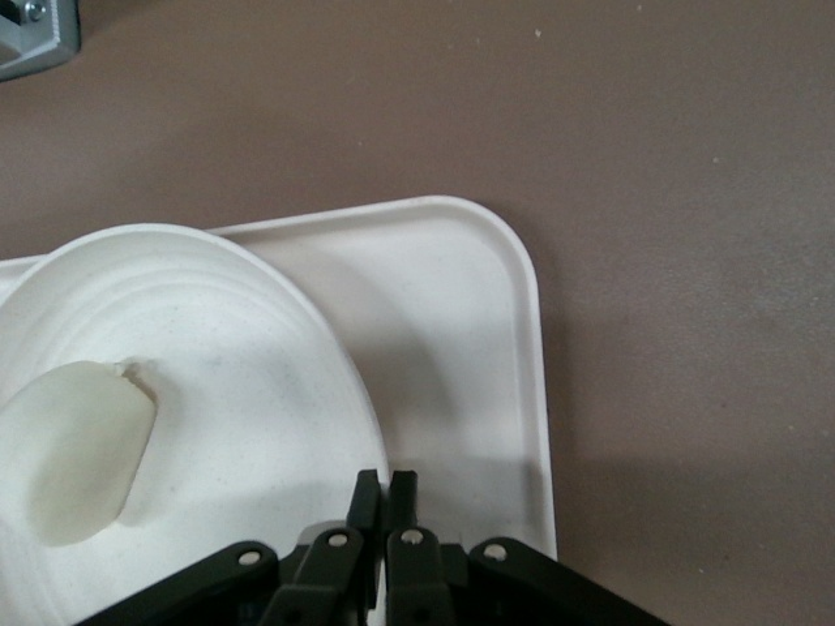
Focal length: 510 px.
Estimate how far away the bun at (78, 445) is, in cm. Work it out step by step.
Real size ≈ 6.0 cm
Opposite edges: (78, 361), (78, 543)
Size in pixels = 543 - 361 = 182 px
Distance = focal length * real size / size in pixels = 510 * 6.0 / 182 = 16.8 cm
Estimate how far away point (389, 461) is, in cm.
17.2
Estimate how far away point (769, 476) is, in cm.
14.5
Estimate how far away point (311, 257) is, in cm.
18.4
